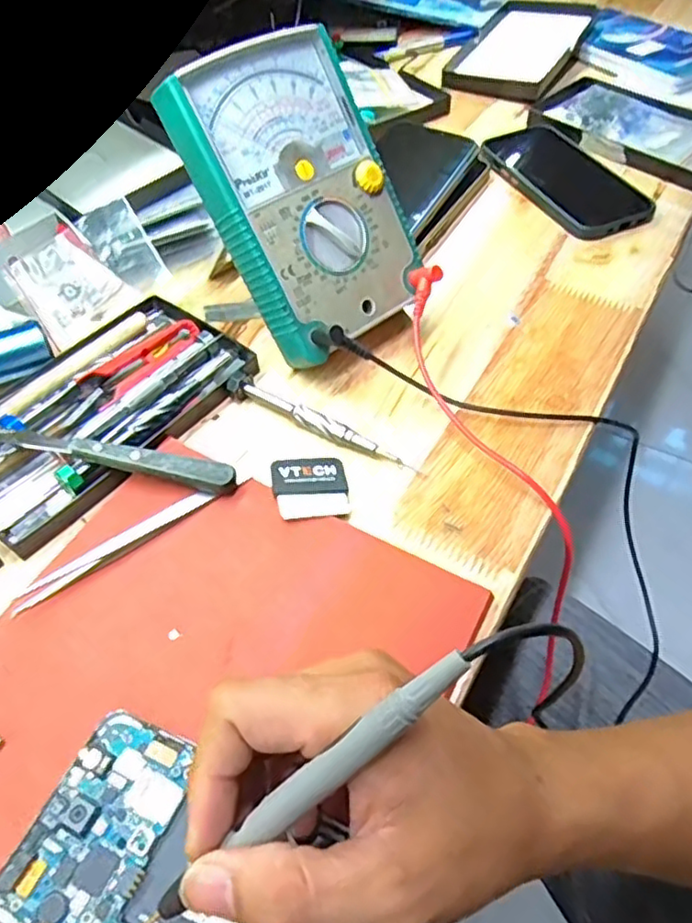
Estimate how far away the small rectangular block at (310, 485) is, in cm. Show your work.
Edge pixels: (272, 489), (348, 489)
Real size across the line of sight ~ 4.0 cm
Apparent size = 348 - 272 = 76 px
Focal length ~ 650 px
Depth = focal length * real size / apparent size = 650 * 4.0 / 76 = 34.2 cm
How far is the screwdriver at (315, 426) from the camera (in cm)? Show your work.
Edge pixels: (228, 379), (420, 474)
Real size across the line of sight ~ 12.2 cm
Apparent size = sqrt((420 - 228)**2 + (474 - 379)**2) = 214 px
Depth = focal length * real size / apparent size = 650 * 12.2 / 214 = 37.1 cm
